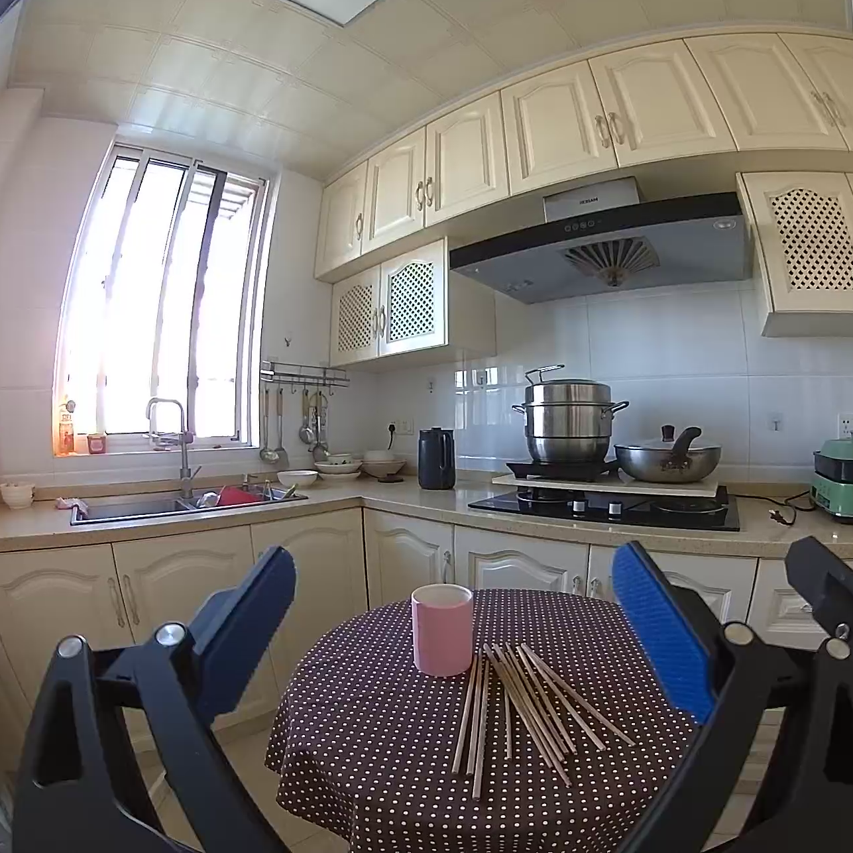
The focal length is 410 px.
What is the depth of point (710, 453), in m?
0.926
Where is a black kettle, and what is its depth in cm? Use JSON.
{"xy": [436, 457], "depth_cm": 156.9}
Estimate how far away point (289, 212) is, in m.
1.758
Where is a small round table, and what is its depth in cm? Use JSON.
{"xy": [370, 741], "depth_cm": 34.8}
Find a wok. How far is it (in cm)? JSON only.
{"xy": [668, 456], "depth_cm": 92.9}
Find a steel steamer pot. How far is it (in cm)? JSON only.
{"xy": [568, 423], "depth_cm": 117.6}
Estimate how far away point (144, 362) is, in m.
1.343
